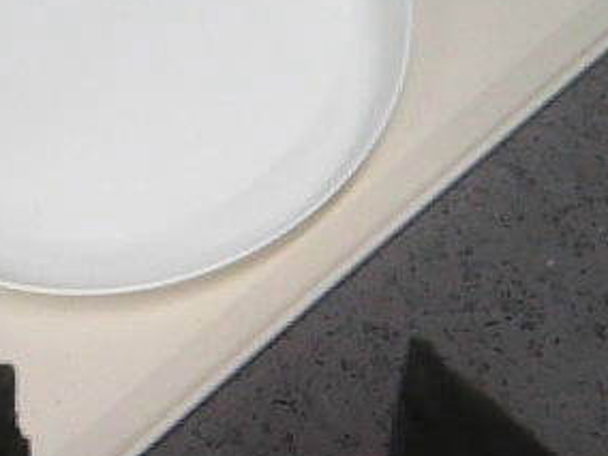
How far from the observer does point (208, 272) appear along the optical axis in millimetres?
300

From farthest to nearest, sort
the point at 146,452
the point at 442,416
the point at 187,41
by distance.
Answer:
the point at 187,41
the point at 146,452
the point at 442,416

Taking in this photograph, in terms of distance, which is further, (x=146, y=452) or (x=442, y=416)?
(x=146, y=452)

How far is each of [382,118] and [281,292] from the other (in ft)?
0.191

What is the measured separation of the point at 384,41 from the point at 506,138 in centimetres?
4.7

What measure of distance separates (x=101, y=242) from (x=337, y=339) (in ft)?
0.242

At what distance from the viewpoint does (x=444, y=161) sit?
315 millimetres

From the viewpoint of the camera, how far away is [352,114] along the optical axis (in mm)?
315

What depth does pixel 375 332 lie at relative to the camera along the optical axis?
29.2cm

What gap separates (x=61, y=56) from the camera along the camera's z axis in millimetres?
332

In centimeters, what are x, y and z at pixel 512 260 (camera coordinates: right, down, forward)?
(5.8, 0.9, 30.1)

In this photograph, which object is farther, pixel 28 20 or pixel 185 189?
pixel 28 20

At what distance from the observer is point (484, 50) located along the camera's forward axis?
0.332 m

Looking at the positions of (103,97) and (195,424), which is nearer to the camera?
(195,424)

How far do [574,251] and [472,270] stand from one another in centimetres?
2.9

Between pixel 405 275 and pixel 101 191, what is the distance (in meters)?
0.093

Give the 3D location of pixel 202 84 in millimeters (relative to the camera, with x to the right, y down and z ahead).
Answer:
(-32, -45, 326)

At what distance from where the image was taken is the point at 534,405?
283 mm

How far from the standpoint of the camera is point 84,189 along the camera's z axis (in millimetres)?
310

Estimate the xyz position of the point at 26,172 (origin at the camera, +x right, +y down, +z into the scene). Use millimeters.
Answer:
(-84, -17, 313)

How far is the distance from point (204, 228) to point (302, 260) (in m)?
0.030

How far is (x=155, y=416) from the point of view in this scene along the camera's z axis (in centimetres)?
28.2

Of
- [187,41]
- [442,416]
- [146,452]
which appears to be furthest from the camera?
[187,41]
